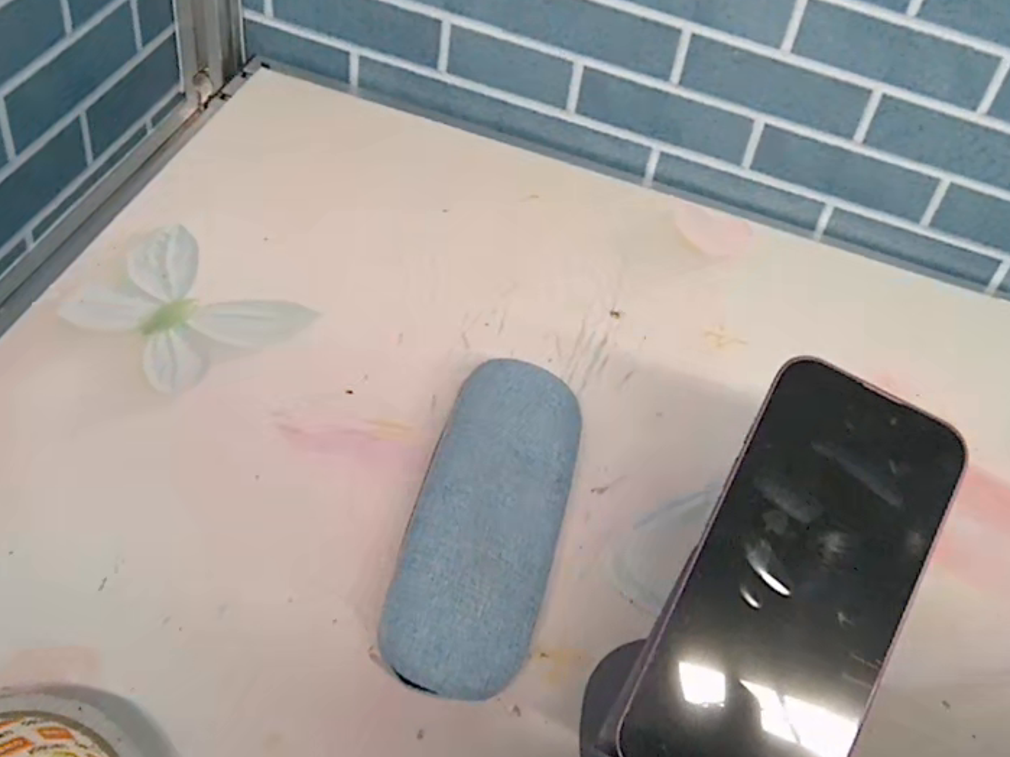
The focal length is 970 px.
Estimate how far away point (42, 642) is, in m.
0.365
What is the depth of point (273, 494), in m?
0.427
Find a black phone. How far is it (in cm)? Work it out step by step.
Pixel: (743, 702)
Opposite edges: (692, 556), (887, 651)
Size in pixels = √((887 − 692)² + (651 − 556)²) = 217 px
Real size ≈ 7.0 cm
Depth = focal length × real size / size in pixels = 970 × 7.0 / 217 = 31.3 cm
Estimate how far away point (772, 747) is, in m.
0.317
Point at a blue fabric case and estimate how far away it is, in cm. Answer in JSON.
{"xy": [474, 569], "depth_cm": 38.2}
